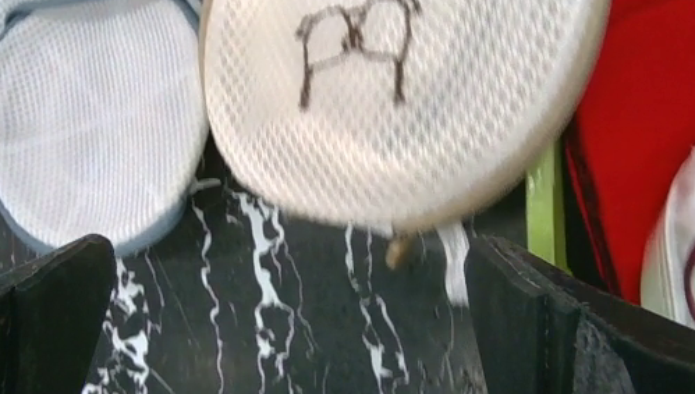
- Where in the image do you see any laundry bag, and how far from the camera (in mm)?
- (405,32), 197 millimetres
